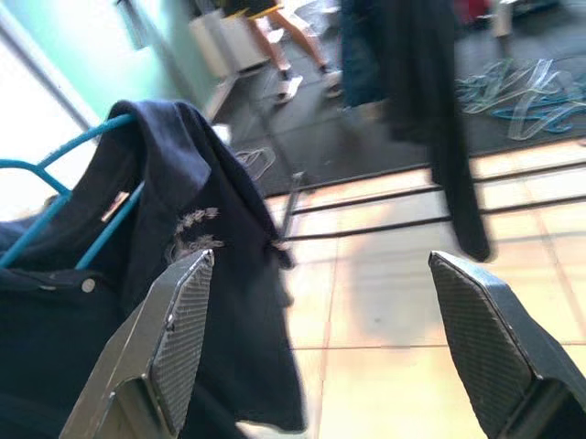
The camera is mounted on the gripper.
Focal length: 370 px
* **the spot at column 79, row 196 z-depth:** 27 cm
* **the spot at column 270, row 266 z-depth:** 51 cm
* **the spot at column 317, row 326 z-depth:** 95 cm
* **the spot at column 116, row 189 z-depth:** 28 cm
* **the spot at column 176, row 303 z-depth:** 8 cm
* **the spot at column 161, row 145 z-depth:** 29 cm
